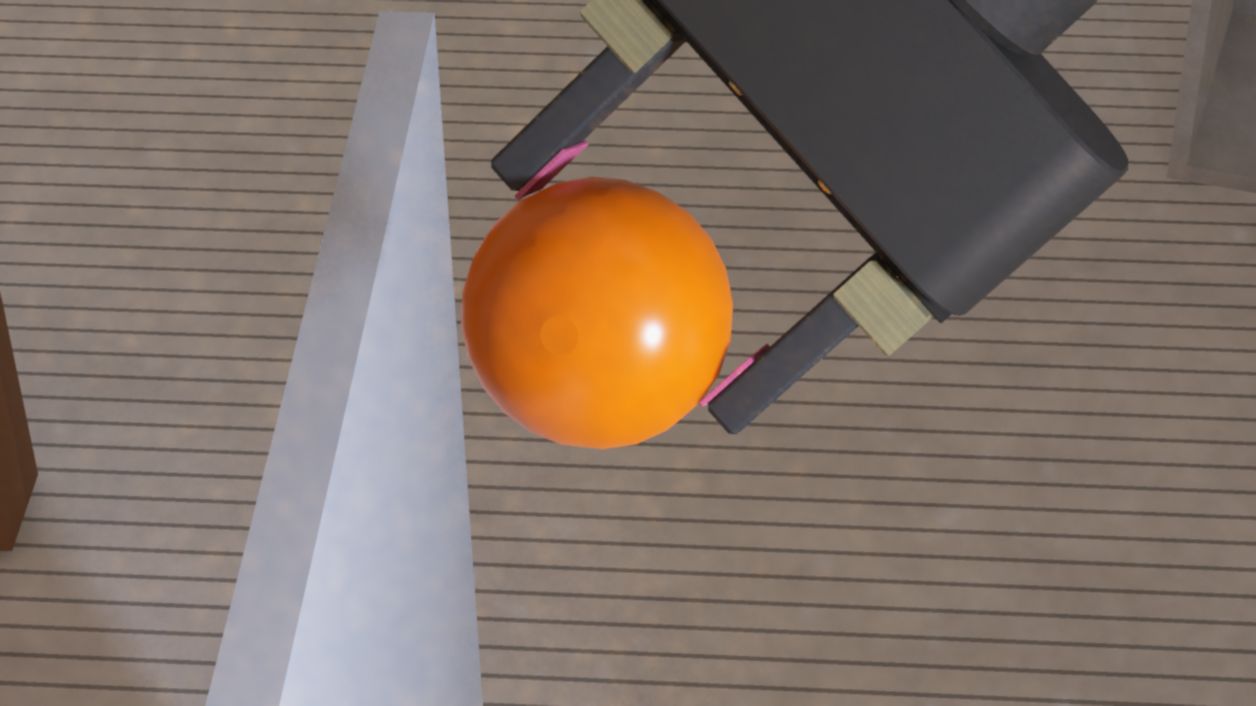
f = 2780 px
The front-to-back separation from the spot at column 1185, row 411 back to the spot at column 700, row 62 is 0.35 m.
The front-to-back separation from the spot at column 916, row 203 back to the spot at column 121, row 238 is 1.52 m.
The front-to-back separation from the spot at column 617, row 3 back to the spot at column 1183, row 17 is 1.71 m.
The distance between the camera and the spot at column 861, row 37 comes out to 0.69 m.
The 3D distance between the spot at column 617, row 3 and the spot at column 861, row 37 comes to 0.07 m.
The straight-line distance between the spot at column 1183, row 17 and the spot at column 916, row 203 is 1.81 m.
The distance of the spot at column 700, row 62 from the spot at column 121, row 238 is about 0.52 m.
